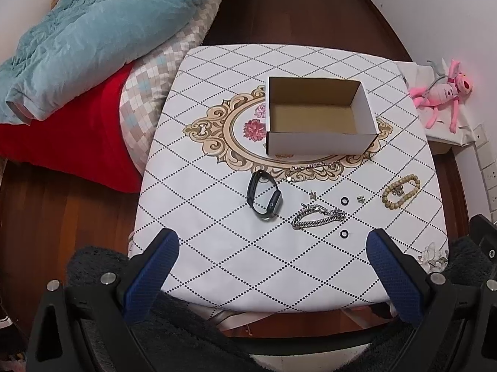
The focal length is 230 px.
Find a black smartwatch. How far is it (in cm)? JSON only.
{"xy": [257, 175], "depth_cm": 36.6}
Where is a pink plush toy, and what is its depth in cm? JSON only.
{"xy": [455, 89], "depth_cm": 68.6}
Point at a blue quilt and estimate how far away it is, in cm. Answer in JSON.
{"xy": [119, 14], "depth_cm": 36.1}
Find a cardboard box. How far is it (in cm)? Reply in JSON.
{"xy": [313, 116], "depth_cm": 42.6}
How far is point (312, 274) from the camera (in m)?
0.308
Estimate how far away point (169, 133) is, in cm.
40.4
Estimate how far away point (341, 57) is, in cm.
51.3
